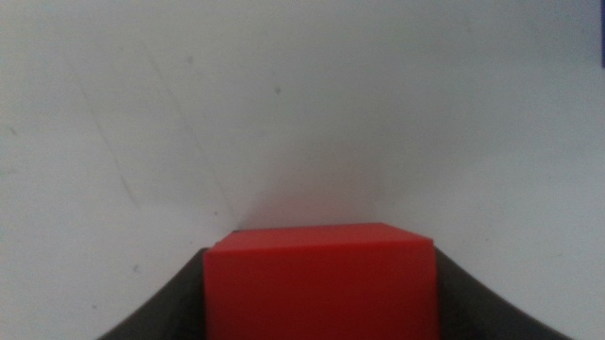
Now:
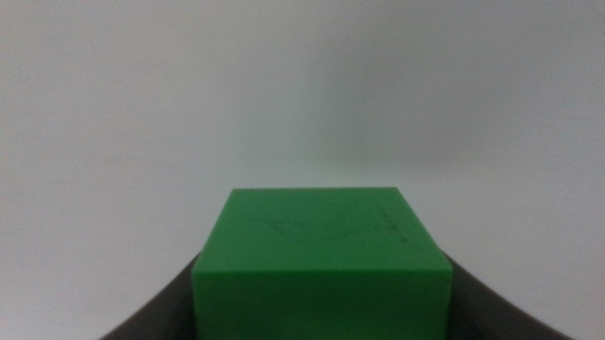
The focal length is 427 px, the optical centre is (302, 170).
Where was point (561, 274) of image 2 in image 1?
[12, 318]
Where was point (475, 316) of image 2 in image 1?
on the gripper
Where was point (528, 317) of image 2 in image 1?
on the gripper
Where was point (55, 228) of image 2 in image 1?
out of view
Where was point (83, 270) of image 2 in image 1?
out of view
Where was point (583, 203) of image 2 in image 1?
[13, 215]
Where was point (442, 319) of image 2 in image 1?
on the gripper
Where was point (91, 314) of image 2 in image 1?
out of view
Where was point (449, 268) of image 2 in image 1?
on the gripper
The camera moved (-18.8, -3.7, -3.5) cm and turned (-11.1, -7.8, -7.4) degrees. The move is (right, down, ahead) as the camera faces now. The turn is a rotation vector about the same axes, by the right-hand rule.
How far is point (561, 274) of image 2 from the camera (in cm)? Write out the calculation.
Same point in image 1: (12, 318)
Lens distortion: small
Without the rotation = (12, 318) rotated by (11.1, 7.8, 7.4) degrees = (89, 192)
Parallax in x = 89 - 561 = -472 px
Pixels from centre = 89 - 302 = -213 px
Depth = (focal length × move right - pixels from centre × move ahead) / parallax = (427 × (-18.8) - (-213) × (-3.5)) / (-472) = (-8027.6 - 745.5) / (-472) = -8773.1 / (-472) = 18.6 cm
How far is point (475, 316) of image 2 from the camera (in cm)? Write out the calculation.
Same point in image 1: it moves with the camera, so can't triangulate
Estimated depth ≈ 8.0 cm
